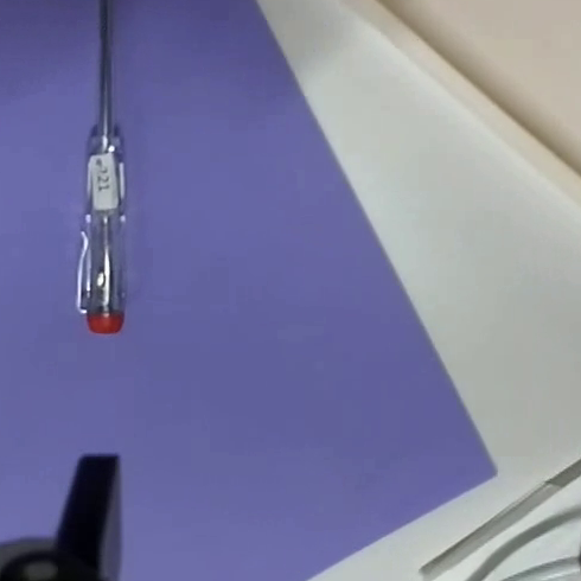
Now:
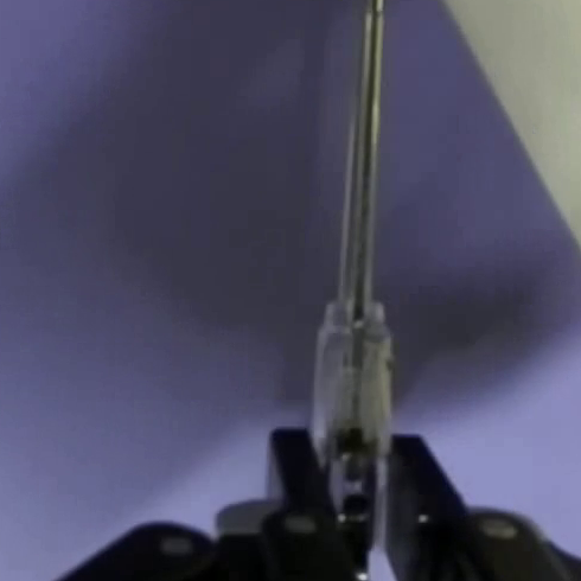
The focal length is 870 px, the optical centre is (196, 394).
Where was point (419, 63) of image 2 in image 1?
[250, 43]
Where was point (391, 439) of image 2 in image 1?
on the gripper
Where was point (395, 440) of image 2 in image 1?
on the gripper
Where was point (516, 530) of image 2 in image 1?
on the gripper
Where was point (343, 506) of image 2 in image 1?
on the gripper
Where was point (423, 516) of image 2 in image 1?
on the gripper
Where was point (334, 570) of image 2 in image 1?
on the gripper
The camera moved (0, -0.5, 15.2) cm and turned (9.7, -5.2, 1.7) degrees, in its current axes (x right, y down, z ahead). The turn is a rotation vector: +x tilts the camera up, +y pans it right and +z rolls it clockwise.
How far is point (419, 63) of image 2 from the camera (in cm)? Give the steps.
Match in image 1: (250, 43)
Lens distortion: small
Without the rotation = (250, 43) rotated by (-9.7, 5.2, -1.7) degrees = (317, 200)
Disparity in y = 200 - 63 = 137 px
Pixels from centre = 200 - 394 = -194 px
Depth = (focal length · move down - pixels from centre · move ahead) / disparity = (870 · (-0.5) - (-194) · 15.2) / 137 = (-435 - (-2948.8)) / 137 = 2513.8 / 137 = 18.3 cm
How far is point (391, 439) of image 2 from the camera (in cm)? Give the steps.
Match in image 1: it moves with the camera, so can't triangulate
Depth by eye ≈ 16.3 cm
